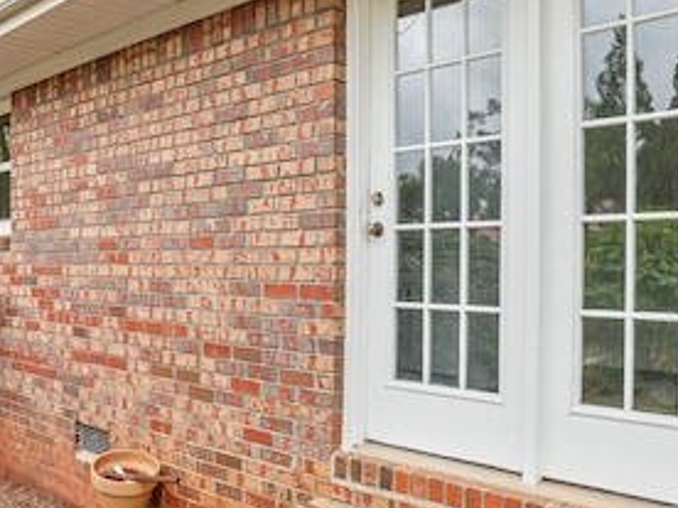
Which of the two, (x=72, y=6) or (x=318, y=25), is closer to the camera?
(x=318, y=25)

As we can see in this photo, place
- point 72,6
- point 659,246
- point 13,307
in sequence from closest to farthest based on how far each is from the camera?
1. point 659,246
2. point 72,6
3. point 13,307

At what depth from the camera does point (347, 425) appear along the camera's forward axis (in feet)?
10.5

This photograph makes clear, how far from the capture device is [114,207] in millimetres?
4331

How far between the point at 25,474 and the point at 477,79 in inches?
157

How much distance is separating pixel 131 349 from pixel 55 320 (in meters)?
0.88

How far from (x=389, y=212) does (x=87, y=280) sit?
2189 millimetres

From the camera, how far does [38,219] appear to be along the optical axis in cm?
495

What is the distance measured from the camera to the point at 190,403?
3820 millimetres

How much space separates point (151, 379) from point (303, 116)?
169 cm

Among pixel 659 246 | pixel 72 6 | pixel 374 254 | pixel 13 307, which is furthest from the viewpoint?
pixel 13 307

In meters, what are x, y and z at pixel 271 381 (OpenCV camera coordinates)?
(-0.32, 0.58, 3.44)

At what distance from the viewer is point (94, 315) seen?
14.6 ft

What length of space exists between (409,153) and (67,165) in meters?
2.52

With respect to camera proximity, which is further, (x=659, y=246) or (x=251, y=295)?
(x=251, y=295)

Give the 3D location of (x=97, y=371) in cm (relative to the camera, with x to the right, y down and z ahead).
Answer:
(-144, 70, 441)

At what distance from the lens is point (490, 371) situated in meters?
2.89

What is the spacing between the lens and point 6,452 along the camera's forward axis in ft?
17.1

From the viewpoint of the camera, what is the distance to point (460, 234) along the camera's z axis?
118 inches

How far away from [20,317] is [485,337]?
3.48m

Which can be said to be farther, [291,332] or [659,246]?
[291,332]

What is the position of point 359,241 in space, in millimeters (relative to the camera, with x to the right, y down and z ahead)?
(74, -51, 3263)

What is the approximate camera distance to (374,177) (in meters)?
3.25
